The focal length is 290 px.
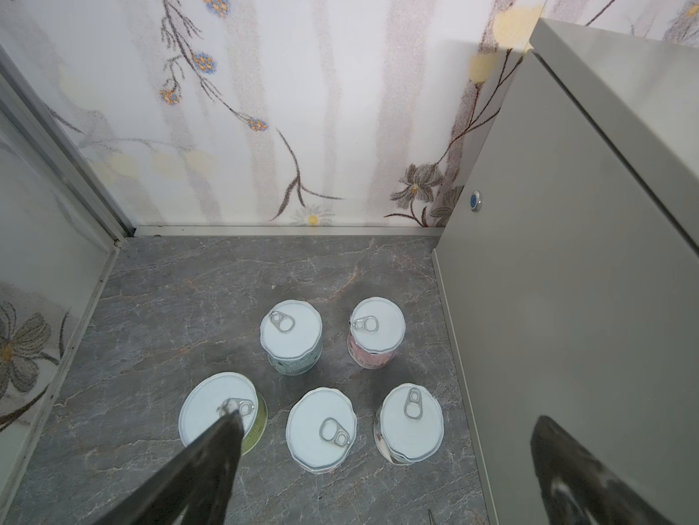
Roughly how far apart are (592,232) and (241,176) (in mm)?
468

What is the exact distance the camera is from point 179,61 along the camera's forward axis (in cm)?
36.3

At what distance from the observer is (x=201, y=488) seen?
82 millimetres

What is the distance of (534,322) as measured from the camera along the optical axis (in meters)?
0.26

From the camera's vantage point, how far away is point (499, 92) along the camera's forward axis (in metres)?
0.40

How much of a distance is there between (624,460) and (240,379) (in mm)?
344

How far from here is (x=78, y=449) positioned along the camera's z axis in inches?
14.19

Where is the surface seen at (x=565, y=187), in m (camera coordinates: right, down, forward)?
(0.178, -0.058, 0.219)

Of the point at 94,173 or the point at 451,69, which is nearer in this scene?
the point at 451,69

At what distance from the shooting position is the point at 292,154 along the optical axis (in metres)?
0.47

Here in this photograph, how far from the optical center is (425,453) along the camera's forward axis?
1.025 ft

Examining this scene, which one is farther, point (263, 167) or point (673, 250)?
point (263, 167)

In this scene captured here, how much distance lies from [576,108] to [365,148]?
11.92 inches

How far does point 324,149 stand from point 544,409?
41.7 centimetres

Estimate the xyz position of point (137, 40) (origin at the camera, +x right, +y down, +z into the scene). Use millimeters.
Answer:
(-225, -224, 345)

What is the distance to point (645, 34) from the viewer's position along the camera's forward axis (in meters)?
0.35

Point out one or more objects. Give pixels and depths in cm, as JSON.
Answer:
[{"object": "grey floor", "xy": [184, 281], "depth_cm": 47.7}]

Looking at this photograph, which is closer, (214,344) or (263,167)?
(214,344)
